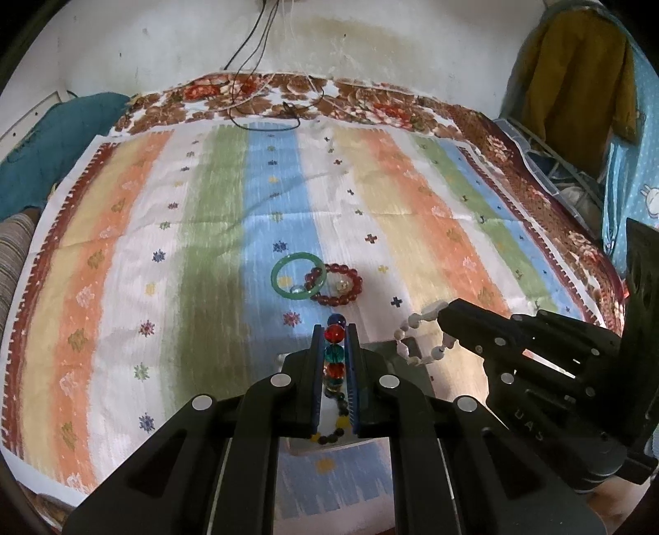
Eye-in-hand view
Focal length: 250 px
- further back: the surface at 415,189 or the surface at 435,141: surface at 435,141
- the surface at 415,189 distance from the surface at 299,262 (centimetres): 33.6
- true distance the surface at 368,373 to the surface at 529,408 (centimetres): 6.9
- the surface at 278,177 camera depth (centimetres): 45.9
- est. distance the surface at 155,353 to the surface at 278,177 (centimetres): 37.4
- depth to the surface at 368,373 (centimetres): 8.4
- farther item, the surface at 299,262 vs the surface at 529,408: surface at 299,262
